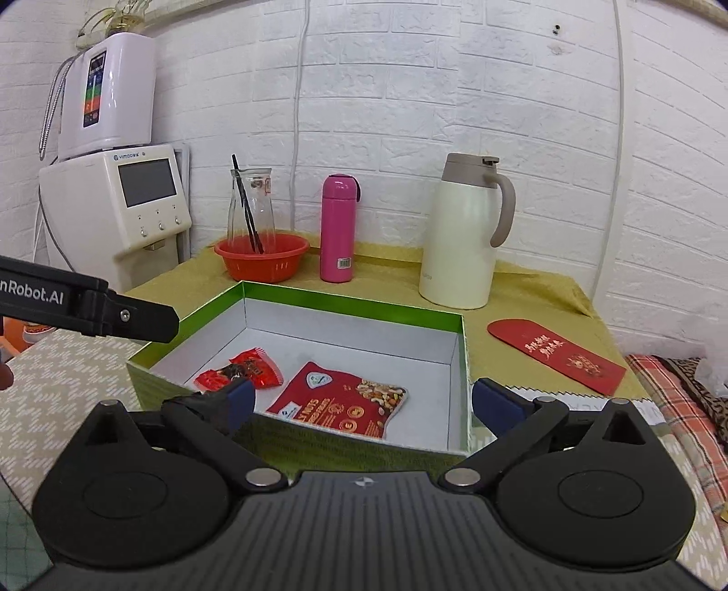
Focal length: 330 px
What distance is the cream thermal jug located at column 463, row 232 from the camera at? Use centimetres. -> Looks like 52.8 cm.
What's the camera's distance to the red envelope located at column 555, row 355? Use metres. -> About 0.427 m.
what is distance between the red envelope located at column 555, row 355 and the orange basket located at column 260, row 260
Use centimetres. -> I'd say 49.6 cm.
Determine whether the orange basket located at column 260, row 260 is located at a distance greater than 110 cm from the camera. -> No
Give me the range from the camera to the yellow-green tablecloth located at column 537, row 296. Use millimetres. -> Estimated at 614 mm.
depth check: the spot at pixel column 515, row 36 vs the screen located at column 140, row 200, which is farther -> The screen located at column 140, row 200 is further away.
